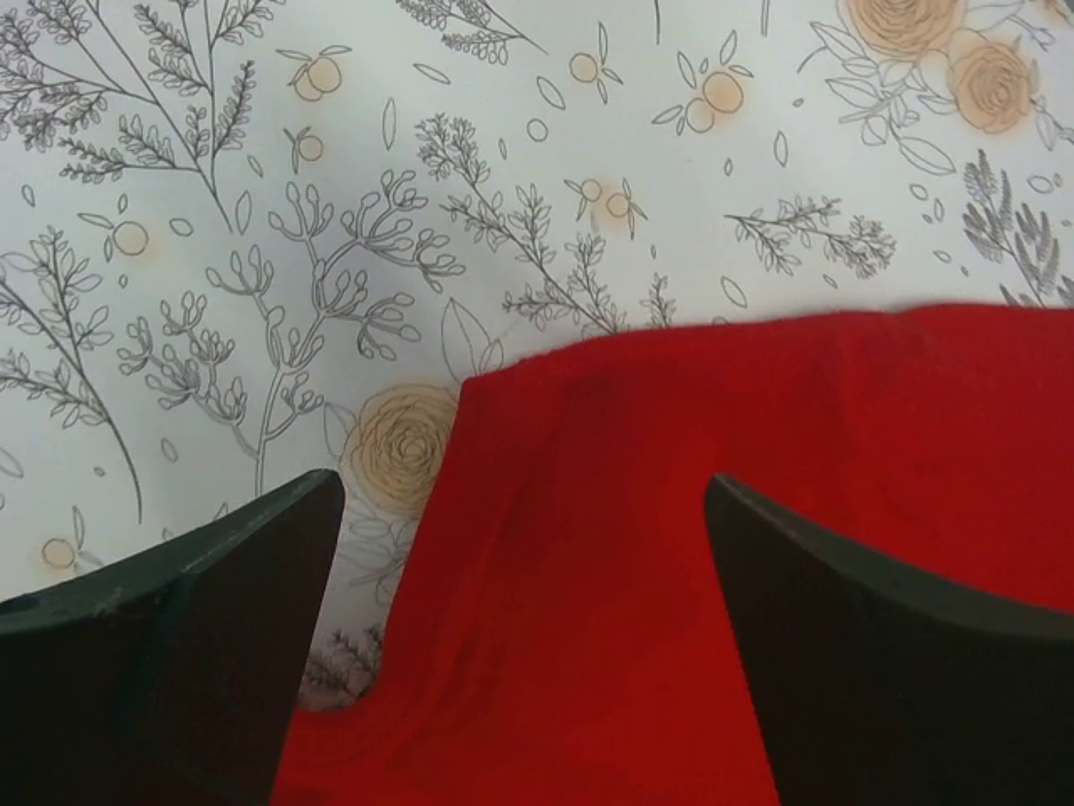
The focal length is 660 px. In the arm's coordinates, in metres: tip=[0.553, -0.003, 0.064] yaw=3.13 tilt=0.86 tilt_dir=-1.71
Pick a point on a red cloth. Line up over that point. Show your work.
Red cloth: at (561, 670)
Spot straight below the gripper: (496, 466)
Gap right in the image ≈ 0.021 m
Gap up in the image ≈ -0.063 m
Image right, in the arm's axes = (cos(yaw), sin(yaw)) = (cos(3.13), sin(3.13)) = (-1.000, 0.012)
Image up, in the arm's axes = (-sin(yaw), cos(yaw)) = (-0.012, -1.000)
Move = gap right × image right + gap up × image up = 0.021 × (-1.000, 0.012) + (-0.063) × (-0.012, -1.000) = (-0.020, 0.063) m
Target = tip + move = (0.553, -0.003) + (-0.020, 0.063) = (0.533, 0.060) m
Distance to move = √((-0.020)² + 0.063²) = 0.066 m
Lined up before moving (within 0.02 m)? 0.066 ≥ 0.02, so no
